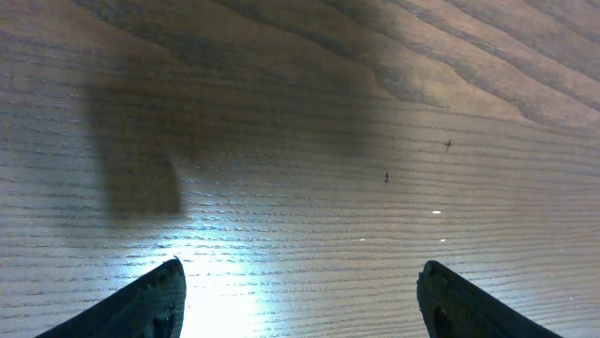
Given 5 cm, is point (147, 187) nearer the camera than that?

No.

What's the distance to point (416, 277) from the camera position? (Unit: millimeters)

160 mm.

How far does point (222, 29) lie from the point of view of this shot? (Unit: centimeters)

10.6 cm.

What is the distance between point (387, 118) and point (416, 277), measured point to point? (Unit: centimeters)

8.6 cm.

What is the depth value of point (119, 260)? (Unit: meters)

0.107 m.

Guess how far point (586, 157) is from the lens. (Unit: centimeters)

19.5 cm.

